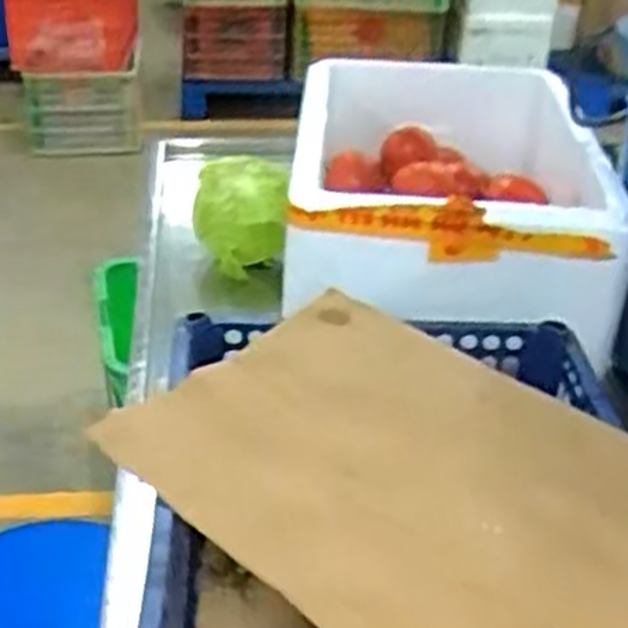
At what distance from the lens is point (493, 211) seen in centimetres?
82.5

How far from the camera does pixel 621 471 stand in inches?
25.15

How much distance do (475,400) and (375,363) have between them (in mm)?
77

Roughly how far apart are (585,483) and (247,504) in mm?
211

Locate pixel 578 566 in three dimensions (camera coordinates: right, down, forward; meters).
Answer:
(0.151, 0.145, 0.574)

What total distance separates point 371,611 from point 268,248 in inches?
27.07

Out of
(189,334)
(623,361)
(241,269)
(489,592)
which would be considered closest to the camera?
(489,592)

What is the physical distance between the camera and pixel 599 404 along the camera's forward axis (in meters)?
0.734

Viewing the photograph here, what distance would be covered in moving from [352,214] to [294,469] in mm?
270

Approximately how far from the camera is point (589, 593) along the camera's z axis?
1.835 feet

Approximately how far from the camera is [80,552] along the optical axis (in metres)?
1.246

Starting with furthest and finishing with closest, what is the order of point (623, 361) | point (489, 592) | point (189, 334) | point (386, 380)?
point (623, 361) → point (189, 334) → point (386, 380) → point (489, 592)

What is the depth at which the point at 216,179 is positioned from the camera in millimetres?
1169

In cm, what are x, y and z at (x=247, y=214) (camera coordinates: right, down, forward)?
(-8.0, -11.8, 118.2)

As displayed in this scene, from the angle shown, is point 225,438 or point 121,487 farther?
point 121,487

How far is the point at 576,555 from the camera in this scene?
0.582 meters

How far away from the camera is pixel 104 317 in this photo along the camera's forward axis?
6.440 feet

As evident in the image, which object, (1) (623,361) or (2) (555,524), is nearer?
(2) (555,524)

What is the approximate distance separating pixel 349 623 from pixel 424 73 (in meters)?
0.821

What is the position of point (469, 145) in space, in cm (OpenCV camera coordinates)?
(20.5, -22.3, 134.0)

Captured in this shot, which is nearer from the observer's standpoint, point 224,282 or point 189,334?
point 189,334

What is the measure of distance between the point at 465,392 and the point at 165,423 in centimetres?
21.1

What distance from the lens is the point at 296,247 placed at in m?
0.863
